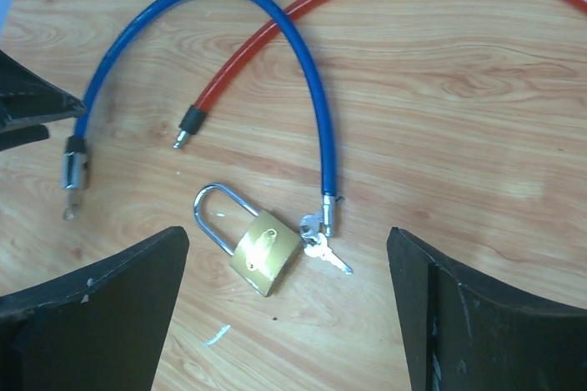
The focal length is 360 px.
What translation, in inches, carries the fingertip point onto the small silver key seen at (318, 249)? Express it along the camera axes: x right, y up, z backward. (0.9, -1.1, -5.3)
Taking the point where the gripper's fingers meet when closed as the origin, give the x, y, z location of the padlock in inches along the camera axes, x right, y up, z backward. (-0.6, -0.9, -5.4)
